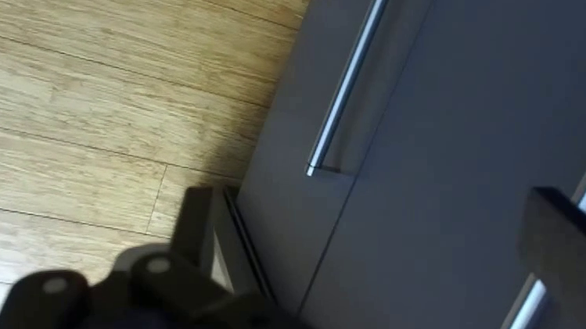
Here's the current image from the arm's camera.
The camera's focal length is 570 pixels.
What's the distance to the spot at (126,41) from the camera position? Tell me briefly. Around 84.3 centimeters.
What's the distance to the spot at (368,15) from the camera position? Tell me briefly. Around 55.4 centimeters.
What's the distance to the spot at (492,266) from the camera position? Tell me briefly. Around 39.2 centimeters.
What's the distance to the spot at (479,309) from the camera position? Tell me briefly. Around 39.5 centimeters.
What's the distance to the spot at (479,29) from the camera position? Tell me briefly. Around 45.3 centimeters.
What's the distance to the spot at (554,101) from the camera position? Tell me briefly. Around 37.4 centimeters.
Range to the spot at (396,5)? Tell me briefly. Maybe 57.5 centimeters.
